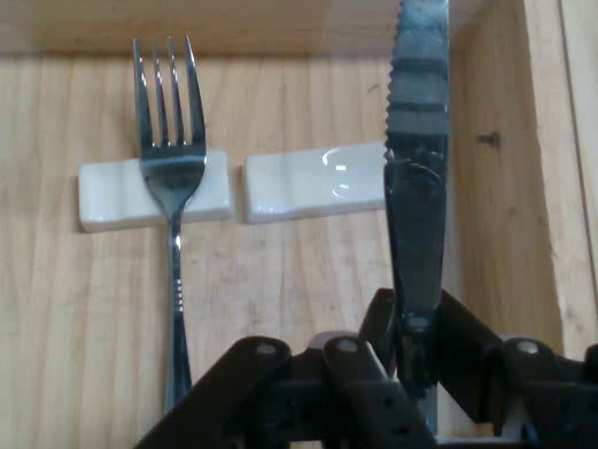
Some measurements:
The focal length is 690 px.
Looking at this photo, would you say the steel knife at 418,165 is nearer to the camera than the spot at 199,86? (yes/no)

Yes.

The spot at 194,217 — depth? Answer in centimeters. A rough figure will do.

35 centimeters.

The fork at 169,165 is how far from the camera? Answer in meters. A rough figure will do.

0.34 meters.

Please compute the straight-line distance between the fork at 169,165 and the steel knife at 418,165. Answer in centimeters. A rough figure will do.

20 centimeters.

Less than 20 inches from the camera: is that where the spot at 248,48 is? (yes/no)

Yes.

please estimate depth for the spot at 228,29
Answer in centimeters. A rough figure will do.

35 centimeters.

